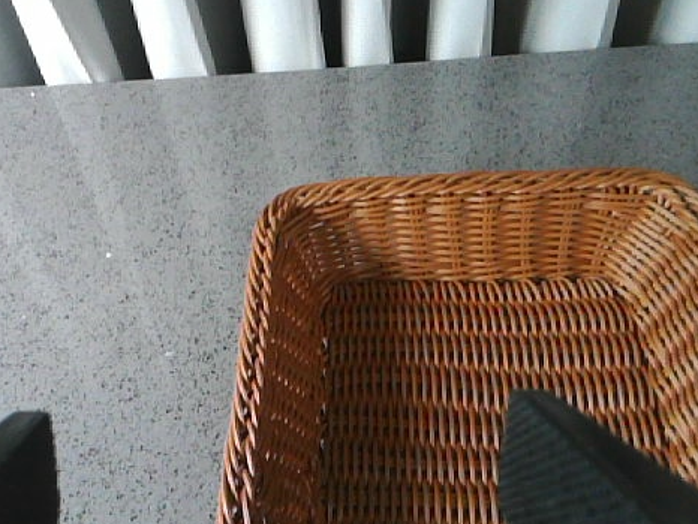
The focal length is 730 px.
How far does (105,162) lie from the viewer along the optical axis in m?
0.555

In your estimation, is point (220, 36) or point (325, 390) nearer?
point (325, 390)

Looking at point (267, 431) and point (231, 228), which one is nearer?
point (267, 431)

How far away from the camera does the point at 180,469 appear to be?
39.0cm

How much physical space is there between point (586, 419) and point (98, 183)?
50.0 cm

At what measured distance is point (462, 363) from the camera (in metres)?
0.411

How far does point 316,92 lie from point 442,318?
0.835 ft

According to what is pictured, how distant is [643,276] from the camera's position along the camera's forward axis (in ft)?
1.380

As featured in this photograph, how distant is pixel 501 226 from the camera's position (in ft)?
1.422

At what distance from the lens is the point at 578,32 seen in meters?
0.609

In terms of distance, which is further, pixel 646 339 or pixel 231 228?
pixel 231 228

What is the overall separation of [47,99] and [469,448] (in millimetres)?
457

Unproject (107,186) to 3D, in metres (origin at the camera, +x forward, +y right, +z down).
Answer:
(0.537, -0.180, -0.056)

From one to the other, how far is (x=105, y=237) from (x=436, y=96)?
0.278 m

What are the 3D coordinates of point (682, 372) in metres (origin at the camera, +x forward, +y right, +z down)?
(0.381, 0.165, 0.055)

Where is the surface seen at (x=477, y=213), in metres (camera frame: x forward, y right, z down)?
(0.431, 0.074, -0.028)

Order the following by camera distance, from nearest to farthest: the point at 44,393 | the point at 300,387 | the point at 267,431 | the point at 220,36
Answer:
the point at 267,431 → the point at 300,387 → the point at 44,393 → the point at 220,36

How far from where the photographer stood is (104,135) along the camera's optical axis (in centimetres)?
57.6

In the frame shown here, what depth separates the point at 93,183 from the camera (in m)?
0.540

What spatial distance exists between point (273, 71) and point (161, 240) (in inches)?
8.18

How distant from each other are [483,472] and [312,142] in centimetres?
28.7

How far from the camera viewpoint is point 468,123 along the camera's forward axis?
1.850 ft

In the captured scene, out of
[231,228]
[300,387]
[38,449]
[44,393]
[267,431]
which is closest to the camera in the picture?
[38,449]
